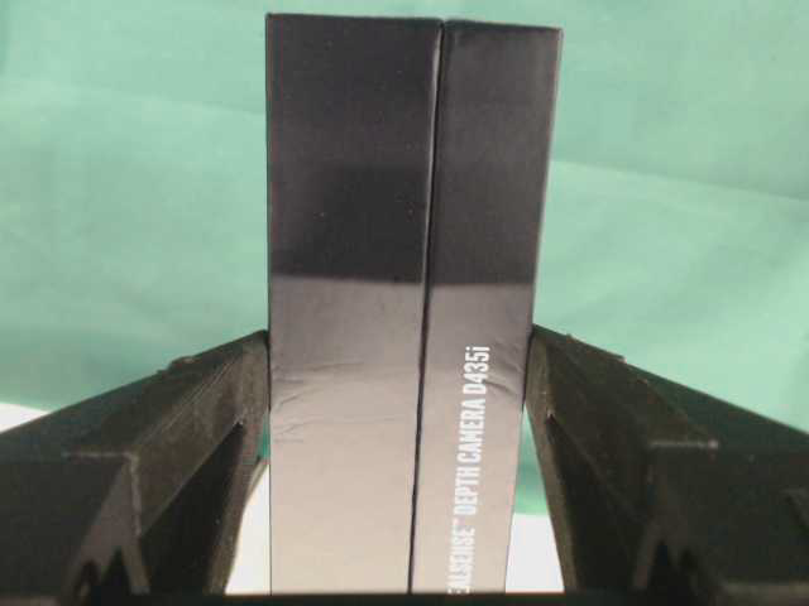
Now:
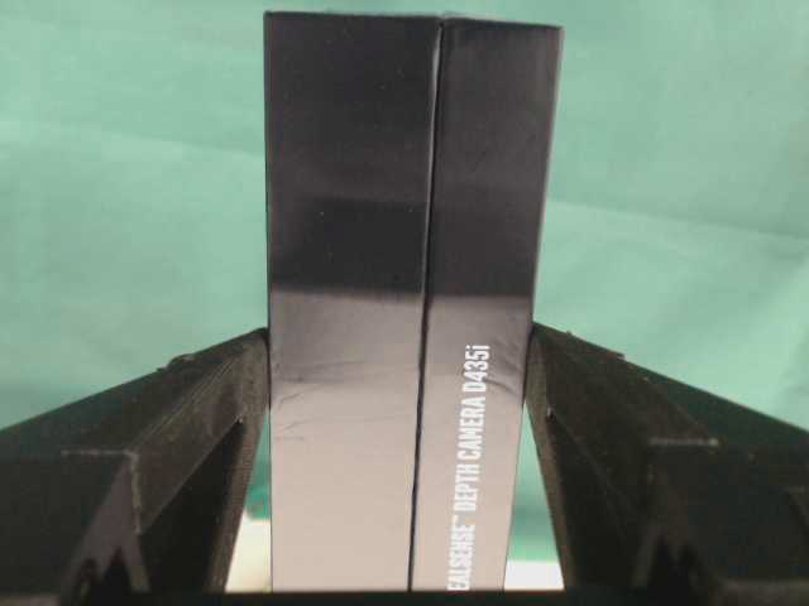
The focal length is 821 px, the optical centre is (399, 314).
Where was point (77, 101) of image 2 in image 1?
[114, 65]
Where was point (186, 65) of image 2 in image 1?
[217, 29]
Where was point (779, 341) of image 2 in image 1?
[799, 305]
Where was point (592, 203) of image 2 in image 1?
[613, 166]
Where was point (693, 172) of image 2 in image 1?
[714, 135]
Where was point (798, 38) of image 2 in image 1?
out of view
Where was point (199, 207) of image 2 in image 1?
[229, 169]
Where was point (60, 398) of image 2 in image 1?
[98, 352]
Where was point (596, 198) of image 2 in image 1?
[617, 161]
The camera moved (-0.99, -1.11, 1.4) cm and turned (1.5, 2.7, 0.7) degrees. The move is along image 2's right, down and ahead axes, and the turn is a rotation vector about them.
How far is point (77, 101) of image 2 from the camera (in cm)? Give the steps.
Same point in image 1: (114, 65)
Lens distortion: small
Without the rotation = (114, 65) rotated by (-1.5, -2.7, -0.7) degrees = (69, 88)
Parallax in y = 88 - 101 = -13 px
Pixels from centre = 88 - 314 = -226 px
Depth = (focal length * move down - pixels from centre * move ahead) / parallax = (821 * (-1.11) - (-226) * 1.4) / (-13) = (-911.31 - (-316.4)) / (-13) = -594.91 / (-13) = 45.8 cm
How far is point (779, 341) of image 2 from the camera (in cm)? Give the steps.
Same point in image 1: (799, 305)
Lens distortion: small
Without the rotation = (799, 305) rotated by (-1.5, -2.7, -0.7) degrees = (752, 322)
Parallax in x = 752 - 779 = -27 px
Pixels from centre = 752 - 399 = 353 px
Depth = (focal length * move right - pixels from centre * move ahead) / parallax = (821 * (-0.99) - 353 * 1.4) / (-27) = (-812.79 - 494.2) / (-27) = -1306.99 / (-27) = 48.4 cm
